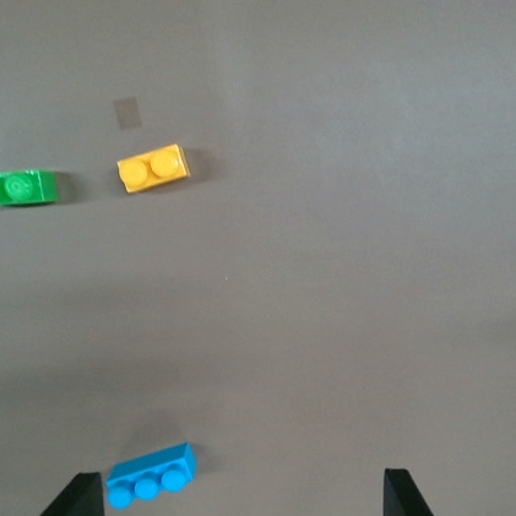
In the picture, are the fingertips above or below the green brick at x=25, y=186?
In the picture, the fingertips are below the green brick at x=25, y=186.
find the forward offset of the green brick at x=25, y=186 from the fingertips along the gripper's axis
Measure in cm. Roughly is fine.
About 30cm.
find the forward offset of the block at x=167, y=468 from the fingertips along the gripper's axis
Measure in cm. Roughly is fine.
About 36cm.
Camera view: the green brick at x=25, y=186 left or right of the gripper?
For the green brick at x=25, y=186, it's left.
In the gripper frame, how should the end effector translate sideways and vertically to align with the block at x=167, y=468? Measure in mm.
Move 114mm left and 162mm down.
